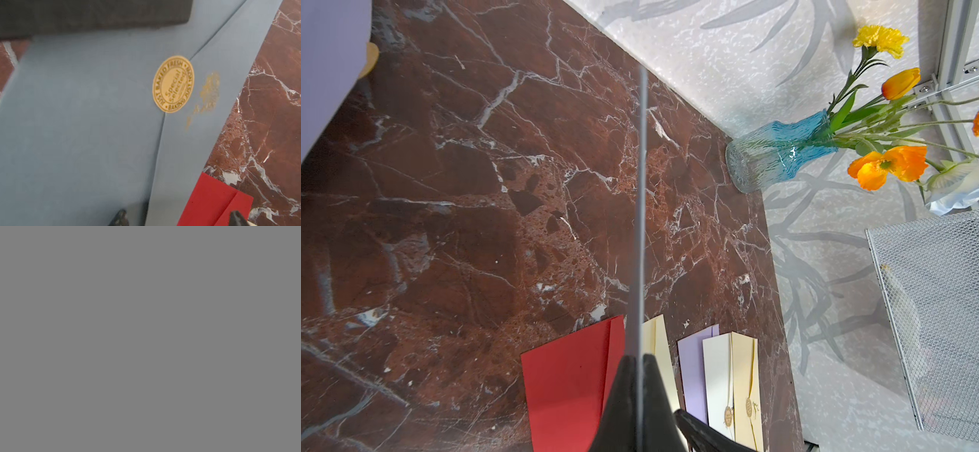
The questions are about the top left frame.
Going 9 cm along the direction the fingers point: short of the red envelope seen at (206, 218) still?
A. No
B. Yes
A.

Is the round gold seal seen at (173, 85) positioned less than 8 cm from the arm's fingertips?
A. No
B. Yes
B.

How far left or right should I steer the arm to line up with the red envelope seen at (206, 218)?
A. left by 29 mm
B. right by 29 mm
B.

